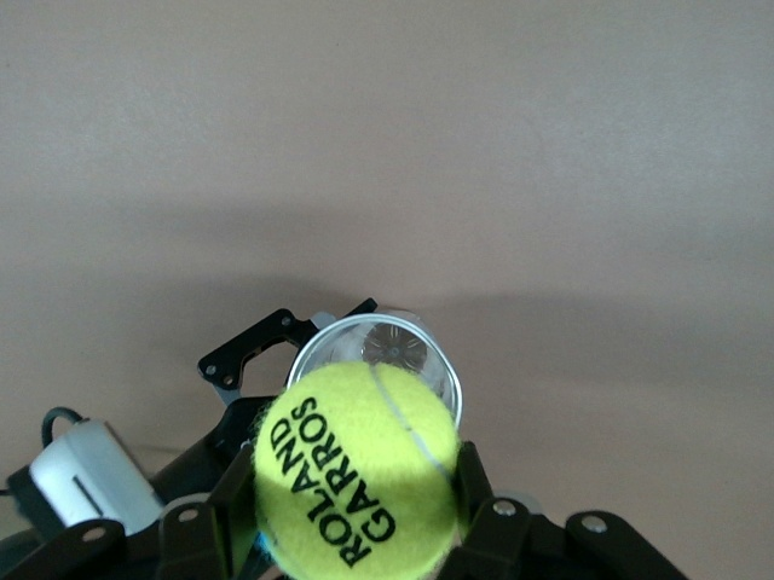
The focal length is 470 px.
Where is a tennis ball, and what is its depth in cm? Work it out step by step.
Location: (358, 441)
Endpoints: (255, 471), (454, 471)
Size in pixels = 454 - 255 = 199 px
Actual size ≈ 5.6 cm
Distance = focal length × actual size / size in pixels = 470 × 5.6 / 199 = 13.2 cm
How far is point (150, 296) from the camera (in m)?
0.422
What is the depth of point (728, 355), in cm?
38.7
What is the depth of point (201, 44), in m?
0.370
